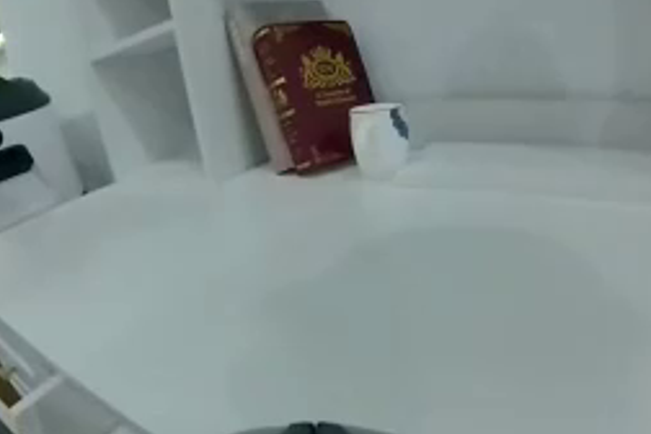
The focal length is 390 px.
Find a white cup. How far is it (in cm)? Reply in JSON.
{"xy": [375, 135], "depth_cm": 48.2}
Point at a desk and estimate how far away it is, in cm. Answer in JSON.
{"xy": [515, 295], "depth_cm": 24.9}
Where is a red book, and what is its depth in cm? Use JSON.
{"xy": [316, 58], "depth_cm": 57.3}
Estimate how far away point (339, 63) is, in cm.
59.2
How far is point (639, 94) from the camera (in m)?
0.457
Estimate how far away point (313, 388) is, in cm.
20.3
